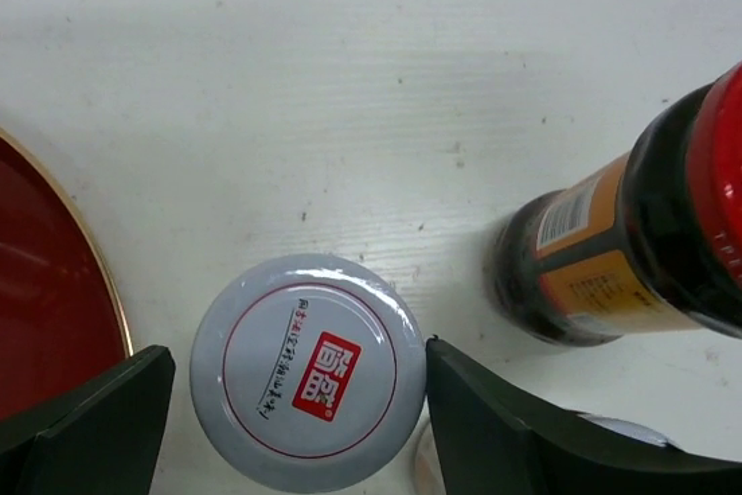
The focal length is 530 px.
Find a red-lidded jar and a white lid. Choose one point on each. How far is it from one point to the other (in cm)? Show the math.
Red-lidded jar: pixel (627, 252), depth: about 13.8 cm
White lid: pixel (307, 366), depth: about 13.3 cm
Difference in the image plane: about 8.9 cm
Depth difference = 13.8 - 13.3 = 0.5 cm
Straight-line distance = sqrt(difference in the image plane^2 + depth difference^2) = sqrt(8.9^2 + 0.5^2) = 8.9 cm
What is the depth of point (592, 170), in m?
0.244
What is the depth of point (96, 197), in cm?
23.4
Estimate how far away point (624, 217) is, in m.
0.136
